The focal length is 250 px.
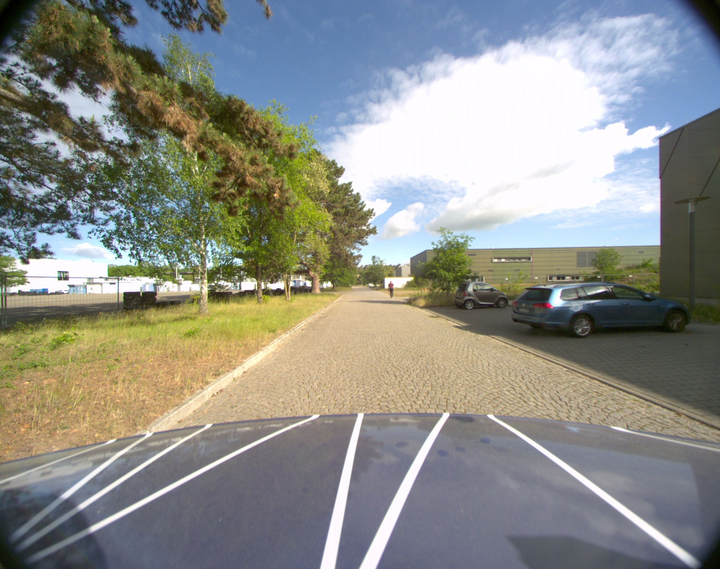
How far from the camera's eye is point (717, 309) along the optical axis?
842cm

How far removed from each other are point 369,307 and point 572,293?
11.9 meters

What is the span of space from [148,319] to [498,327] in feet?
43.2

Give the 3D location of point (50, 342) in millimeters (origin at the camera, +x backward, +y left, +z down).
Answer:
(-5299, 6523, 1164)

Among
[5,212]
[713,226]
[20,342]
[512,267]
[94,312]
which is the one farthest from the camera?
[512,267]

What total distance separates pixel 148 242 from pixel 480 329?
1303 cm

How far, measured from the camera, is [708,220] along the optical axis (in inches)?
533

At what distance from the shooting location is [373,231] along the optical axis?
29922mm

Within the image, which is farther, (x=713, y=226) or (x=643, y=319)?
(x=713, y=226)

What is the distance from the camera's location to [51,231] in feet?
23.3

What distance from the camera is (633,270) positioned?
51478mm

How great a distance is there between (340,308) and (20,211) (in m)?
13.9

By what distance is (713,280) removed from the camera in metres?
13.5

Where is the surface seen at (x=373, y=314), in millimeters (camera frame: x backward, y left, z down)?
(-13730, -664, 1455)

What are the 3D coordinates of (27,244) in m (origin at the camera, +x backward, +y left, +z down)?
(-7.35, 9.71, -1.24)

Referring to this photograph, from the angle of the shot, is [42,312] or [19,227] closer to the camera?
[19,227]

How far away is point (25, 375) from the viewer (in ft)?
13.0

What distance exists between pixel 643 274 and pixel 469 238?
59.8 meters

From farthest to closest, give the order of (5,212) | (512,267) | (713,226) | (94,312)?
(512,267), (94,312), (713,226), (5,212)

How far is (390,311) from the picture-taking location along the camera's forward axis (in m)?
15.0

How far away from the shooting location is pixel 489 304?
14.2 m

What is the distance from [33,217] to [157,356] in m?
6.94

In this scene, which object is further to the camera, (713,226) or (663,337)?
(713,226)
